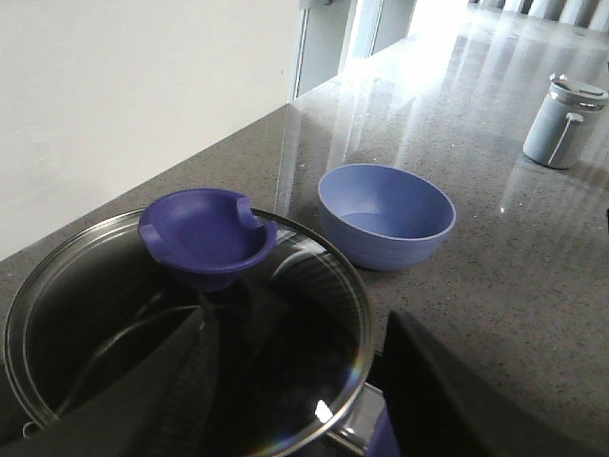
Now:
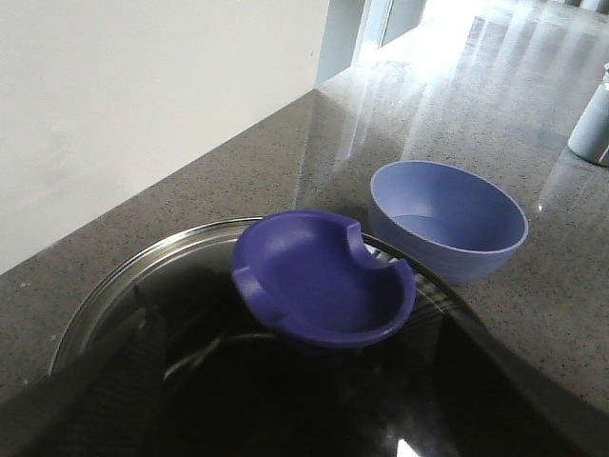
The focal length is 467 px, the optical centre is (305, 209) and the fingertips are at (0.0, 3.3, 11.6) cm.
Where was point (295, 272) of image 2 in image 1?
[193, 230]
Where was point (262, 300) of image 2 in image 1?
[158, 244]
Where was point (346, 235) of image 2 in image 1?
[237, 206]
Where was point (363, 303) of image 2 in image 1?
[240, 249]
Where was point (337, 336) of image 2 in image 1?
[210, 266]
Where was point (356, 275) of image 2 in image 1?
[240, 234]
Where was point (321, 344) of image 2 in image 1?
[195, 271]
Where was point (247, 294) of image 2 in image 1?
[150, 240]
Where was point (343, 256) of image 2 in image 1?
[233, 221]
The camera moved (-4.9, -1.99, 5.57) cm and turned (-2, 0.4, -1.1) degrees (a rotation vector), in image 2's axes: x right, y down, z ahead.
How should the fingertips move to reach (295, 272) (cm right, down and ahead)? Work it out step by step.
In image 1: (193, 230)
Lens distortion: small
With the camera's turn undone = (193, 230) rotated by (2, -0.4, 1.1) degrees = (189, 212)
Disparity in x = 189 − 295 = -106 px
Pixels from centre = 189 − 305 = -116 px
Depth = (focal length × move right − pixels from centre × move ahead) ÷ disparity = (467 × (-4.9) − (-116) × 5.57) ÷ (-106) = (-2288.3 − (-646.12)) ÷ (-106) = -1642.18 ÷ (-106) = 15.5 cm
Right of the camera = (x − centre x) × depth ÷ focal length = (295 − 305) × 15.5 ÷ 467 = -0.3 cm
Down from the camera = (y − centre y) × depth ÷ focal length = (272 − 209) × 15.5 ÷ 467 = 2.1 cm
Offset = (right, down, depth) − fingertips = (-0.3, 2.1, 15.5) − (0.0, 3.3, 11.6) = (-0.3, -1.2, 3.9) cm
Between the fingers? no
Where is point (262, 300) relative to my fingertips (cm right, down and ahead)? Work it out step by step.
In image 1: (158, 244)
Lens distortion: small
With the camera's turn undone = (158, 244) rotated by (2, -0.4, 1.1) degrees = (154, 225)
Disparity in x = 154 − 262 = -108 px
Pixels from centre = 154 − 305 = -151 px
Depth = (focal length × move right − pixels from centre × move ahead) ÷ disparity = (467 × (-4.9) − (-151) × 5.57) ÷ (-108) = (-2288.3 − (-841.07)) ÷ (-108) = -1447.23 ÷ (-108) = 13.4 cm
Right of the camera = (x − centre x) × depth ÷ focal length = (262 − 305) × 13.4 ÷ 467 = -1.2 cm
Down from the camera = (y − centre y) × depth ÷ focal length = (300 − 209) × 13.4 ÷ 467 = 2.6 cm
Offset = (right, down, depth) − fingertips = (-1.2, 2.6, 13.4) − (0.0, 3.3, 11.6) = (-1.2, -0.7, 1.8) cm
Between the fingers? no
